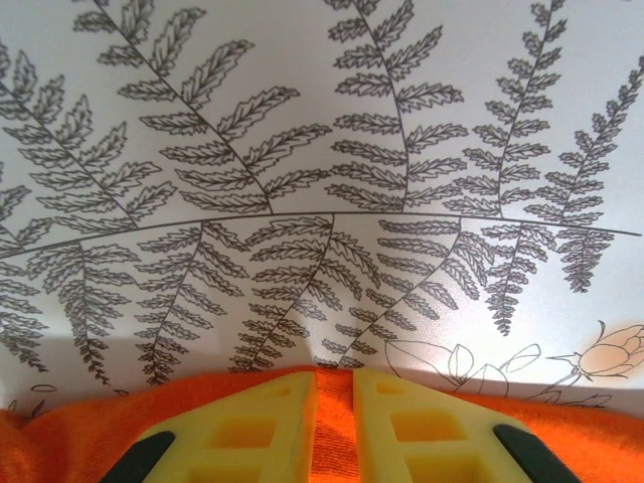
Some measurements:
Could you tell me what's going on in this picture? A yellow two-fingered gripper is over bright orange fabric, with a white surface decorated with dark fern leaves and an orange-tinted flower behind it.
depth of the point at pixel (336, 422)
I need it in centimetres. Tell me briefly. 9.2 centimetres or so.
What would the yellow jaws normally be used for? They are used for grasping and holding objects.
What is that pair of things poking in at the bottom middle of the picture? Those are the two yellow jaws of the gripper.
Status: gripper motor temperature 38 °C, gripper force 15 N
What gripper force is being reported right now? The reported gripper force is 15 N.
